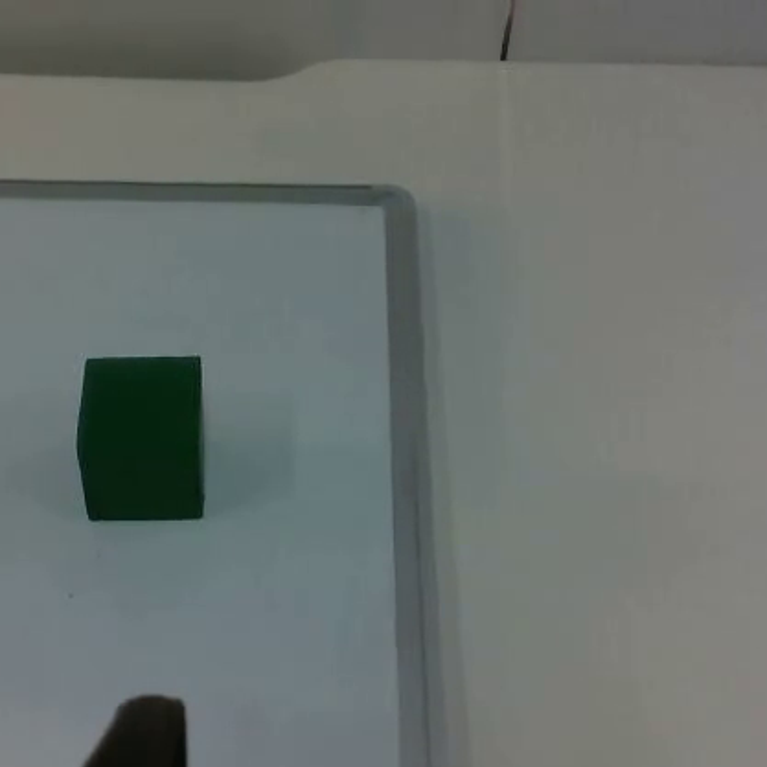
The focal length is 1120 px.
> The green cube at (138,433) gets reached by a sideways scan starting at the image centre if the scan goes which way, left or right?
left
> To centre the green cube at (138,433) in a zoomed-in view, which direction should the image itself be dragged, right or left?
right
